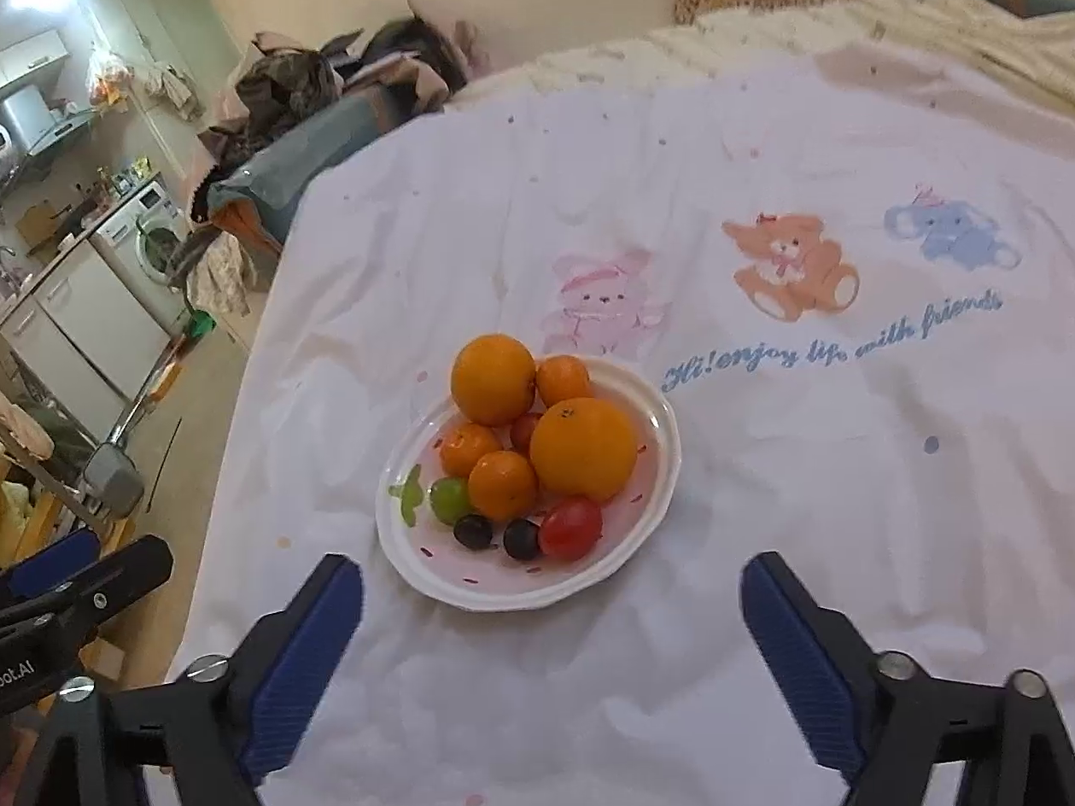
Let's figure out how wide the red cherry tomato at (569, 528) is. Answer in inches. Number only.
1.2

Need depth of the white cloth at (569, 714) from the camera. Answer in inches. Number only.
9.0

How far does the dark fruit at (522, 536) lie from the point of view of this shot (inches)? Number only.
11.7

